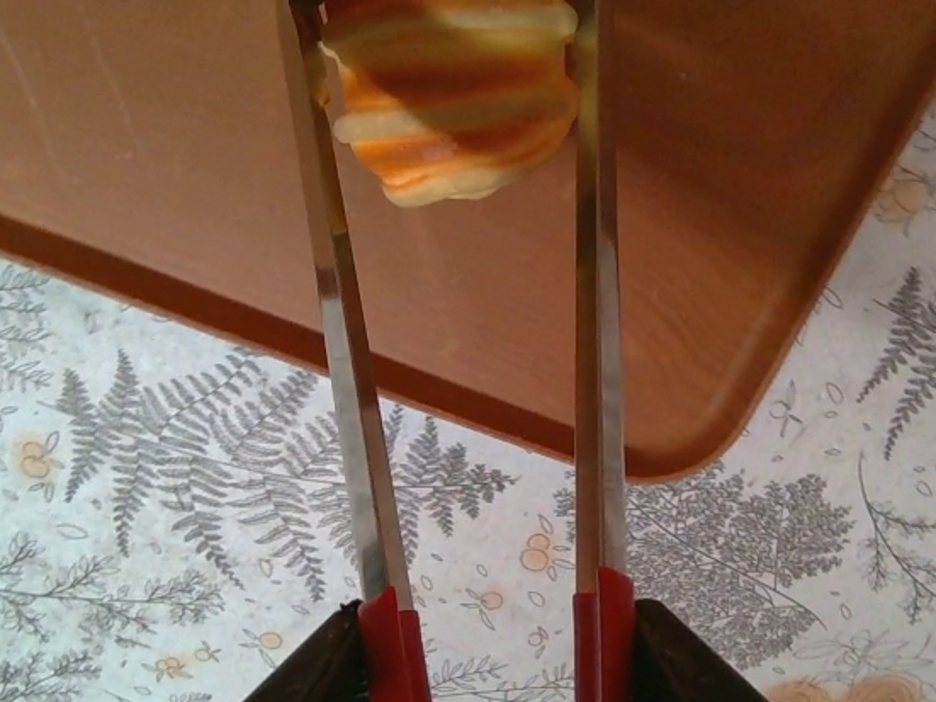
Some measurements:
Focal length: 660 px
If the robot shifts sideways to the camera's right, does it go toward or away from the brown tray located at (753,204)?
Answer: Toward
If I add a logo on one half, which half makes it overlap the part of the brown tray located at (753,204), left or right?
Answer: Right
